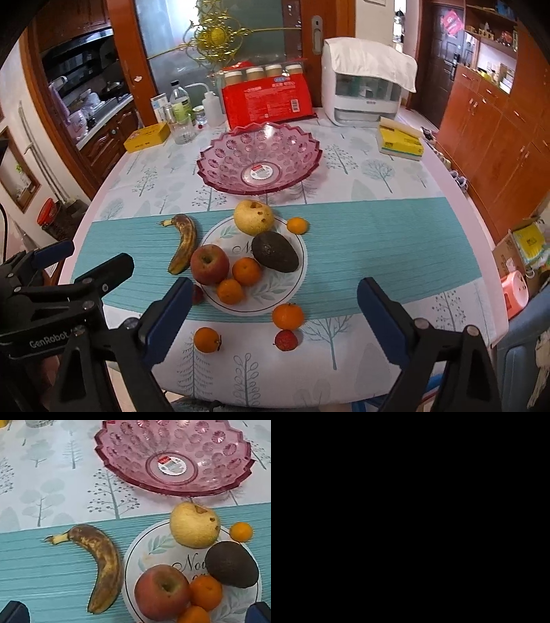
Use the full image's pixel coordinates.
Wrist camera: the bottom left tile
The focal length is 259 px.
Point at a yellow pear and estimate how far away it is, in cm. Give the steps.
Position in the image: (195, 524)
Edges: (171, 513), (217, 538)
Size in the image = √((217 - 171)² + (538 - 513)²) = 52 px
Physical size ≈ 7.3 cm
Depth = focal length · physical size / size in the image = 259 · 7.3 / 52 = 36.4 cm
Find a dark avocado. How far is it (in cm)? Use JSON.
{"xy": [231, 563], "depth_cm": 31.6}
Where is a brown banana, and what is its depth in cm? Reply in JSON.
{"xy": [105, 566], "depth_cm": 32.7}
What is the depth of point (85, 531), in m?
0.362
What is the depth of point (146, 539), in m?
0.385
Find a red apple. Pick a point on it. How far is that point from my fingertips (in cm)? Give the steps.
Where the fingertips would meet: at (133, 598), depth ≈ 13.1 cm
Red apple: at (161, 591), depth ≈ 27.8 cm
Ahead = object depth - fingertip depth = 27.8 - 13.1 = 14.7 cm
Right of the fingertips ≈ 3.1 cm
Down from the fingertips ≈ 3.1 cm
Total distance = √(ahead² + right² + down²) = √(14.7² + 3.1² + 3.1²) = 15.3 cm
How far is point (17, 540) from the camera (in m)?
0.381
